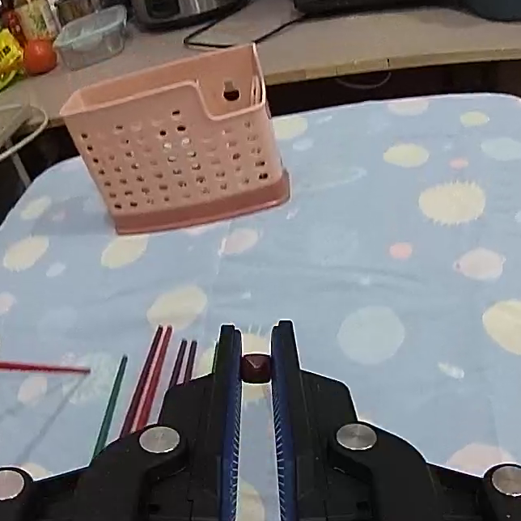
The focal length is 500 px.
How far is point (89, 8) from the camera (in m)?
1.068
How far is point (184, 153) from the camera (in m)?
0.453
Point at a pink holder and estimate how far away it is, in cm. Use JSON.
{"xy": [175, 143], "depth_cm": 44.6}
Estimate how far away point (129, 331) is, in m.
0.403
